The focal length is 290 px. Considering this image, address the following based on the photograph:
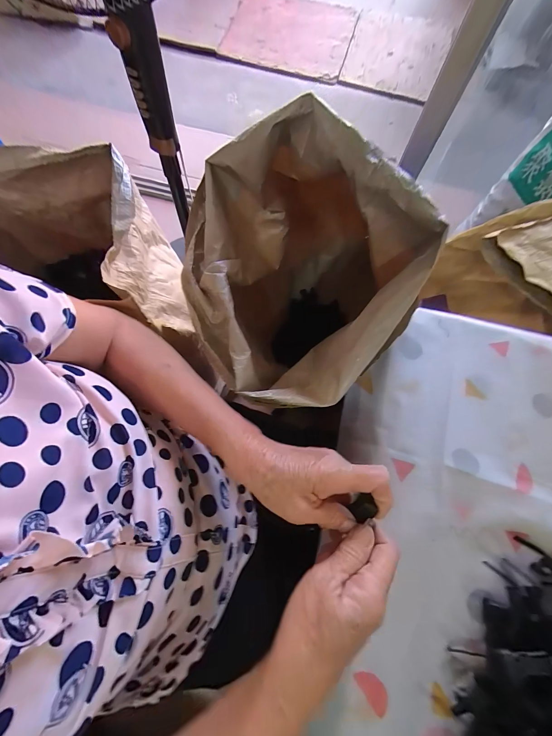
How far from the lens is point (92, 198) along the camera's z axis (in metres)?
0.48

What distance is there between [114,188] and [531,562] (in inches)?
27.74

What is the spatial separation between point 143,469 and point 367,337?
26.0 centimetres

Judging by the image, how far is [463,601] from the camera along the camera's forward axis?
297mm

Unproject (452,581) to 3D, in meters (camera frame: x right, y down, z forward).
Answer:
(0.186, 0.224, 0.301)

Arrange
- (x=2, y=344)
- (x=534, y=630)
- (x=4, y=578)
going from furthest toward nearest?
(x=534, y=630) > (x=2, y=344) > (x=4, y=578)

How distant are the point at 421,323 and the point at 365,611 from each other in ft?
1.08

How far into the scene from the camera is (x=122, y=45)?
481mm

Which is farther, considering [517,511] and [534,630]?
[517,511]

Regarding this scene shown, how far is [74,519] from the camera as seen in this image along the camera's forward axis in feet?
0.64

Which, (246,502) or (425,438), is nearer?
(425,438)

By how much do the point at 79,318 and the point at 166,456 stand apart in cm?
15.9

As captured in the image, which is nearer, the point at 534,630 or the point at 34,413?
the point at 34,413

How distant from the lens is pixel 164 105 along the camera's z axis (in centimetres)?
58.3

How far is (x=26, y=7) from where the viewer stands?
1.43m

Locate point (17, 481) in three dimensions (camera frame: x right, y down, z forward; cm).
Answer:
(-14.8, 6.5, 16.4)

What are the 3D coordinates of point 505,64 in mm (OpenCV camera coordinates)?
(1032, -1365, 1285)

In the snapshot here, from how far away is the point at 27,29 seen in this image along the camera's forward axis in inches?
63.09

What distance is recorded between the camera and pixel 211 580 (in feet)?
0.95

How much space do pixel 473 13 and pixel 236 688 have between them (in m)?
1.04

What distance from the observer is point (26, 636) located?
0.15 metres

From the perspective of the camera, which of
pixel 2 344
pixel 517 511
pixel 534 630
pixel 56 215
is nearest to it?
pixel 2 344

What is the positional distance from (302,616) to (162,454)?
7.15 inches
